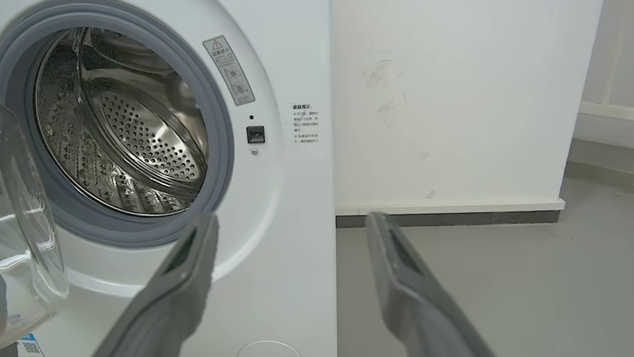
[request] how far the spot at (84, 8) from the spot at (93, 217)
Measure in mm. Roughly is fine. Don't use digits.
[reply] Three hundred five millimetres
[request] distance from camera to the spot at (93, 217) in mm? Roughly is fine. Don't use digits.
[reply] Five hundred sixty-eight millimetres
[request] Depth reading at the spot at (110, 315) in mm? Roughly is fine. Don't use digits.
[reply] Five hundred eighty millimetres
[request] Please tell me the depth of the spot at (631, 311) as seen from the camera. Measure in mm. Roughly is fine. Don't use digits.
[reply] Eight hundred thirteen millimetres
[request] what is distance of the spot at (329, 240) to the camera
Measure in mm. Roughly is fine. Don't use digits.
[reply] Five hundred nineteen millimetres
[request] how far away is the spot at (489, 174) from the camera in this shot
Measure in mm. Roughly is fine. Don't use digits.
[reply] One thousand one hundred four millimetres
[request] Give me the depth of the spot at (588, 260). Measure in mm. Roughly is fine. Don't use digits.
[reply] Nine hundred eighty-five millimetres
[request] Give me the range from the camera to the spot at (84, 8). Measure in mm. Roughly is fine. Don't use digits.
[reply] Four hundred twenty-six millimetres
